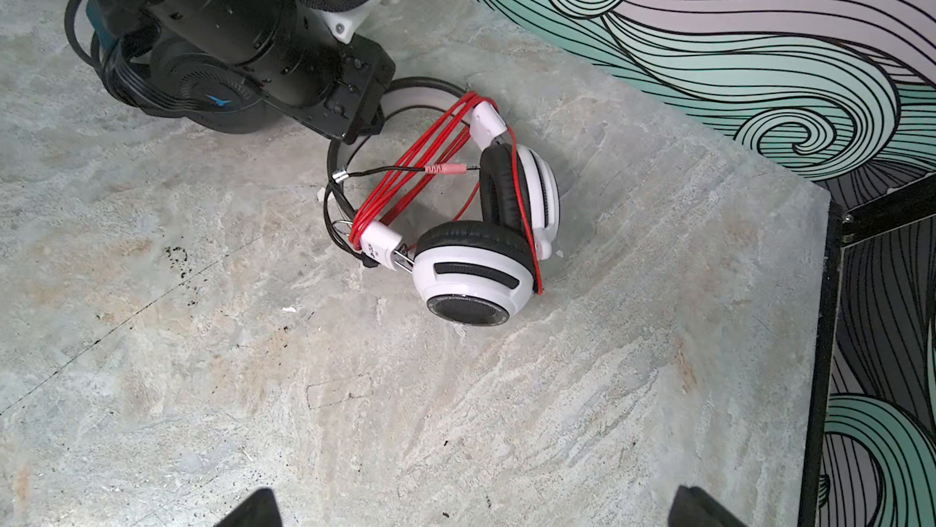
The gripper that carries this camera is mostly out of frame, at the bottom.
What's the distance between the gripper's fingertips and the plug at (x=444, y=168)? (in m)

0.284 m.

